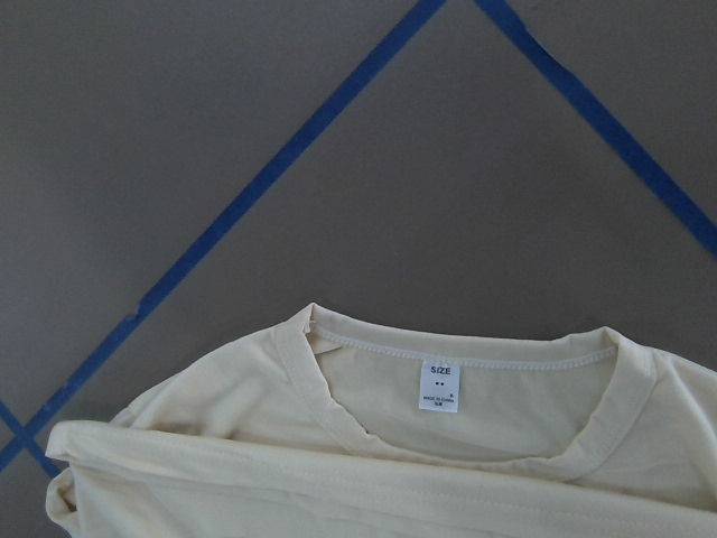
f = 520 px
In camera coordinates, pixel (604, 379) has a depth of twenty-six centimetres.
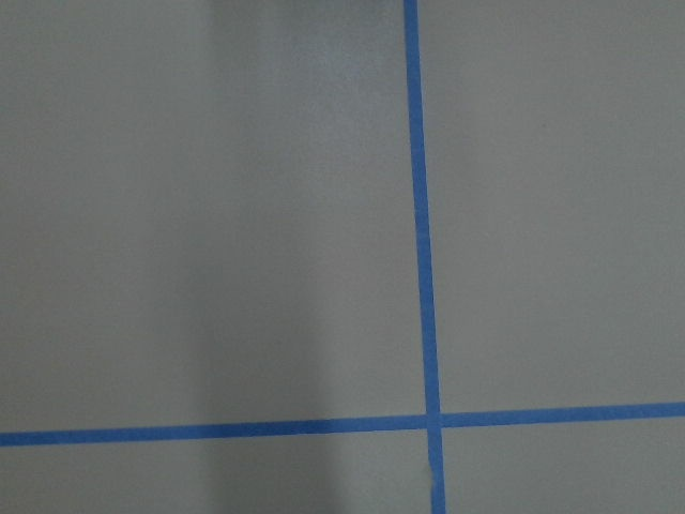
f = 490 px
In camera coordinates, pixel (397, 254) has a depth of thirty-five centimetres.
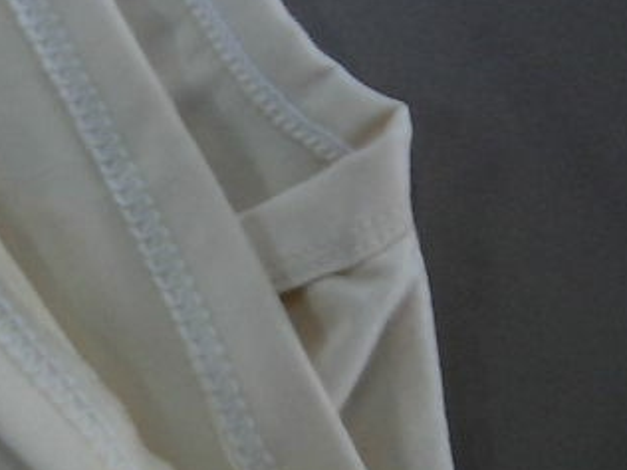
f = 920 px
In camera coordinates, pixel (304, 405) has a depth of seventeen centimetres.
